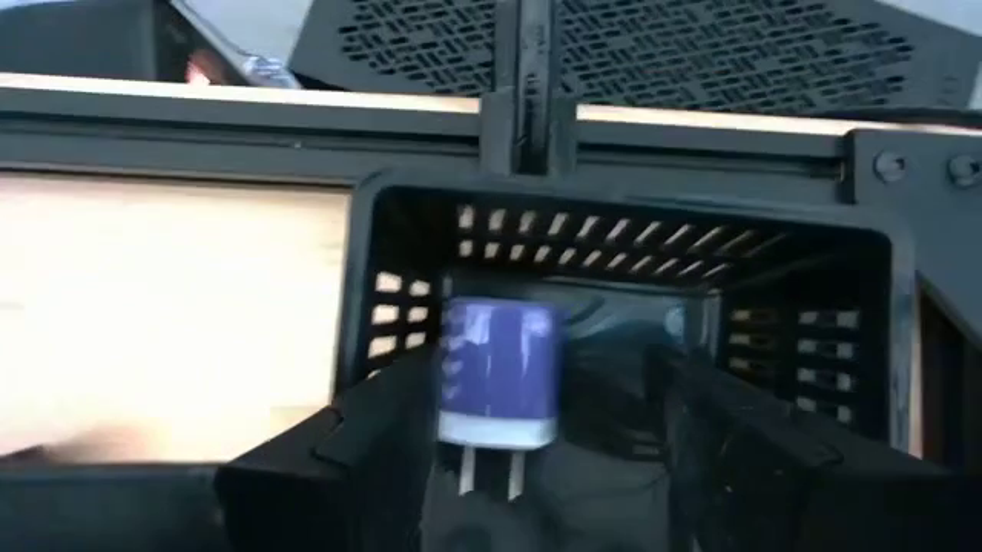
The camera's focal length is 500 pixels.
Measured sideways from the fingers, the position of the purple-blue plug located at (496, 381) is 0.010 meters left.
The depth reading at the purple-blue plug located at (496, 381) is 0.118 meters.
